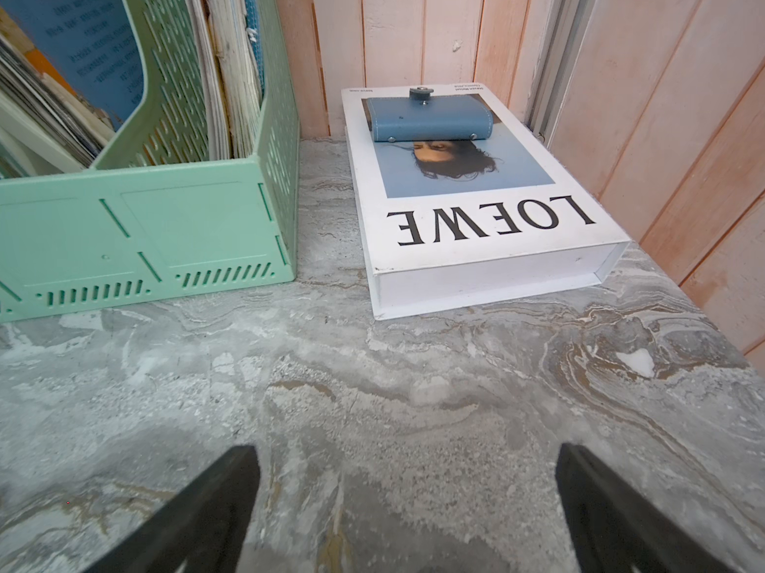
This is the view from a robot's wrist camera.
lateral/vertical alignment correction for the matt card-covered book at 466,223
A) 3.7 centimetres to the left, 1.7 centimetres up
B) 3.7 centimetres to the right, 1.7 centimetres up
B) 3.7 centimetres to the right, 1.7 centimetres up

lateral/vertical alignment correction for the perforated mint plastic file rack at 110,240
A) 17.4 centimetres to the right, 2.0 centimetres up
B) 17.4 centimetres to the left, 2.0 centimetres up
B) 17.4 centimetres to the left, 2.0 centimetres up

Forward distance along the approach axis, fingertips to the perforated mint plastic file rack at 110,240?
A) 11.4 centimetres
B) 19.9 centimetres
C) 6.5 centimetres
A) 11.4 centimetres

Along the direction of approach, how far does the matt card-covered book at 466,223 lie ahead of the tips?
A) 72.6 centimetres
B) 43.2 centimetres
C) 15.3 centimetres
D) 25.7 centimetres
C) 15.3 centimetres

